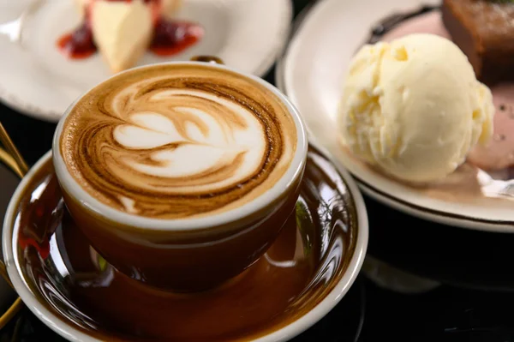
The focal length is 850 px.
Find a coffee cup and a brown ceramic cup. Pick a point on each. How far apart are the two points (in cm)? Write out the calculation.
Coffee cup: pixel (181, 171), depth ≈ 32.1 cm
Brown ceramic cup: pixel (186, 237), depth ≈ 30.2 cm
Gap in the image plane ≈ 2.4 cm
Depth gap = 32.1 - 30.2 = 1.9 cm
Straight-line distance = √(gap in the image plane² + depth gap²) = √(2.4² + 1.9²) = 3.1 cm
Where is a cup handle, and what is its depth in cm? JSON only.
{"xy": [207, 59], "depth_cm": 39.7}
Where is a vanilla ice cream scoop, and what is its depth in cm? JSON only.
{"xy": [414, 106], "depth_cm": 40.5}
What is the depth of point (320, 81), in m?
0.51
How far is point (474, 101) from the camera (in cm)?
42.3
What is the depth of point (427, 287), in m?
0.39
